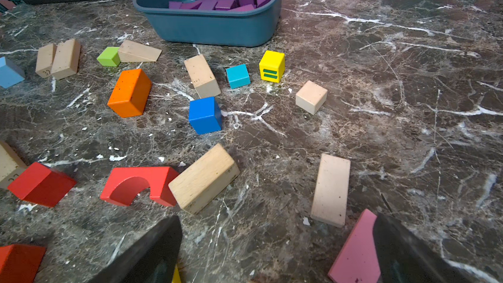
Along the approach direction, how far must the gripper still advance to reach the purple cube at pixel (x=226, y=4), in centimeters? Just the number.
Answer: 34.8
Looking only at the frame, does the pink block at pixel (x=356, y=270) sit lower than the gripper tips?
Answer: yes
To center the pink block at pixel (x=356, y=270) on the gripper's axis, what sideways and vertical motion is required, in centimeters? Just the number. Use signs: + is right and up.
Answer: [6.3, -8.1]
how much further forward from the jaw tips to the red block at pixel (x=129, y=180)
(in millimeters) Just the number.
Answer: 86
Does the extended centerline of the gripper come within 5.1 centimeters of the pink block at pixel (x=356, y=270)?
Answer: no
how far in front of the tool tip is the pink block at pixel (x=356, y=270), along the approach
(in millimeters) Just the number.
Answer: 26
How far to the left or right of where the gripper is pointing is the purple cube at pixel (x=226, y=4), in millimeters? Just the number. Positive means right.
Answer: -91
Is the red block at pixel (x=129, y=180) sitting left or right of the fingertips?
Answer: left
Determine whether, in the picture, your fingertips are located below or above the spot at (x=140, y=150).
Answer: below
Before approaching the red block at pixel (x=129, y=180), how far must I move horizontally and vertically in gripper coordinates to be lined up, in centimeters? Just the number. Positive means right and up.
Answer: [-14.5, -5.4]
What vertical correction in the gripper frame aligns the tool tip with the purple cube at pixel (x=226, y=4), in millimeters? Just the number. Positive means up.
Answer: 95
